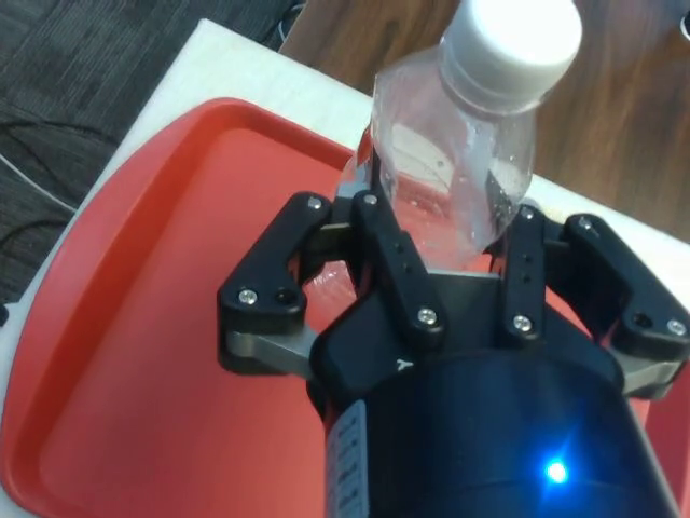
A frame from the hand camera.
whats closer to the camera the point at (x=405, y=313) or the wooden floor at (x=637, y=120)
The point at (x=405, y=313)
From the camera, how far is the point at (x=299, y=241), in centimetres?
17.1 centimetres
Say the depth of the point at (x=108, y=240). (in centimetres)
36.0 centimetres
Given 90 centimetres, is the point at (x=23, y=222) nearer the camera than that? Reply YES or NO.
NO
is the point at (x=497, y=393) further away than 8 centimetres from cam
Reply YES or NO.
YES
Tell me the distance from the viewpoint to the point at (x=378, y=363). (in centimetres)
13.8 centimetres
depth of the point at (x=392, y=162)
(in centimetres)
19.8 centimetres
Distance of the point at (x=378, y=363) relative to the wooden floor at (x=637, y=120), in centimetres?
47.3 centimetres
